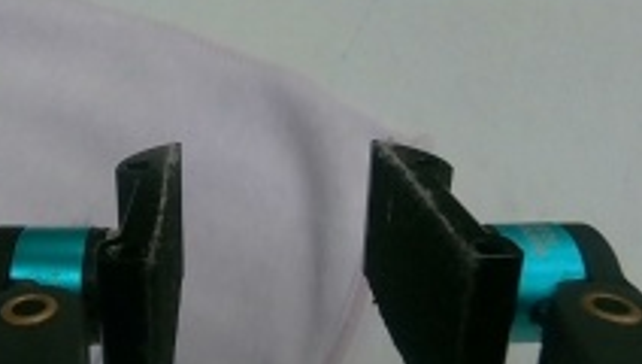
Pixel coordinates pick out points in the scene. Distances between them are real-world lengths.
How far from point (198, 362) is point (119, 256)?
9.0cm

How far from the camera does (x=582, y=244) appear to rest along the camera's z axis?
0.09 m

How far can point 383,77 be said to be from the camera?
0.709 feet

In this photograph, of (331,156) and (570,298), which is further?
(331,156)

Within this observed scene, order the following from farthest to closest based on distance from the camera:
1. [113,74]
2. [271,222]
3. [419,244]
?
[113,74]
[271,222]
[419,244]

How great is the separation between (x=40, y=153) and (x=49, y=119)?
0.01 metres

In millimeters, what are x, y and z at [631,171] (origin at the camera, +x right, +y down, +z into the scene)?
(87, -3, 205)

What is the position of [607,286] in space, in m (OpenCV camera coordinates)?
(0.031, 0.012, 0.080)

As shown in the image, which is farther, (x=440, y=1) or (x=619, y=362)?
(x=440, y=1)

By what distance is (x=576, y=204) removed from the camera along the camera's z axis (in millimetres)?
196

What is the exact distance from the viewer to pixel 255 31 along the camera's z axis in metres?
0.22

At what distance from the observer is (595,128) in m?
0.21

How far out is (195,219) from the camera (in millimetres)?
177

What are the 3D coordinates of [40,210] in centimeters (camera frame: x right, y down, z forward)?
(-7.7, 0.8, 17.3)

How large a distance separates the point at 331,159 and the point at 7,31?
4.71 inches

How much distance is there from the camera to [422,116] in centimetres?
20.8

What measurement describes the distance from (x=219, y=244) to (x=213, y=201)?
0.53 inches

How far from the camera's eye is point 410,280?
92 mm

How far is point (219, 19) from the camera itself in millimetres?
224

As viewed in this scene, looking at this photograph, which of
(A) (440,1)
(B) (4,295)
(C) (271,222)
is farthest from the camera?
(A) (440,1)

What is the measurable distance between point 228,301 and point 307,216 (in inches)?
1.30

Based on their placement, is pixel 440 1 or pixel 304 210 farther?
pixel 440 1
